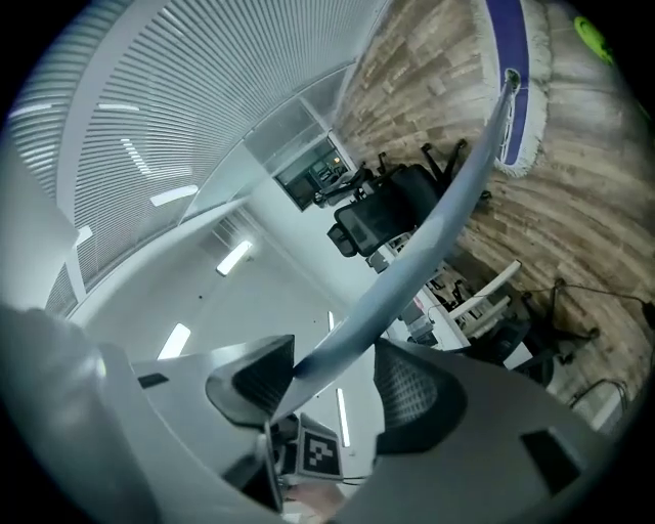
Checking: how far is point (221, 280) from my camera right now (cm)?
308.3 centimeters
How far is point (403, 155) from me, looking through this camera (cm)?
155.1 centimeters
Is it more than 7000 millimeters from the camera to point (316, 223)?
no
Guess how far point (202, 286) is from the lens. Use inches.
104.0 inches
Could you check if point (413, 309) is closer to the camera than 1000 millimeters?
no
